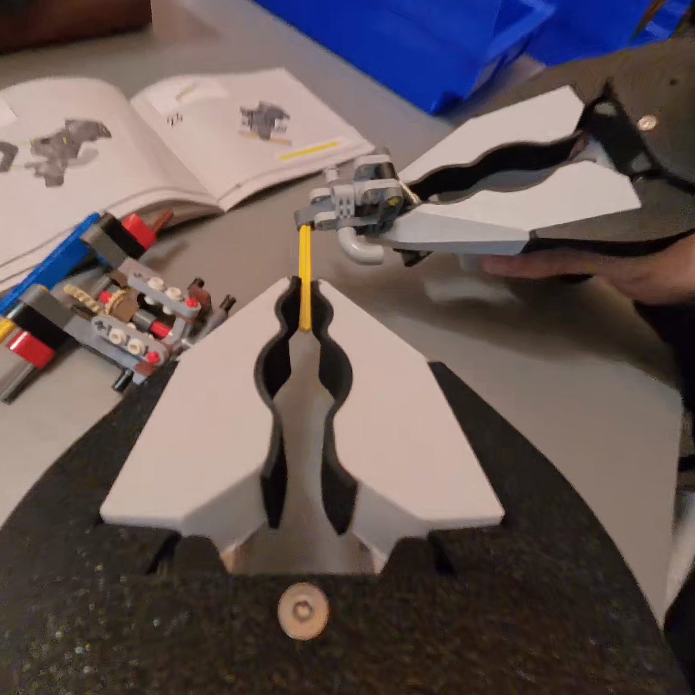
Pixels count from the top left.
Checking the spot at pixel (688,214) against the spot at pixel (136,80), the one with less depth is the spot at pixel (688,214).
Checking the spot at pixel (468,360) against the spot at pixel (518,117), the one with less depth is the spot at pixel (518,117).
Checking the spot at pixel (140,478) against the spot at pixel (566,108), the one with less depth is the spot at pixel (140,478).
The distance between the lens and the spot at pixel (106,311) is 6 inches.
Going straight from the spot at pixel (566,108) to the spot at pixel (468,360) covers 5 inches.
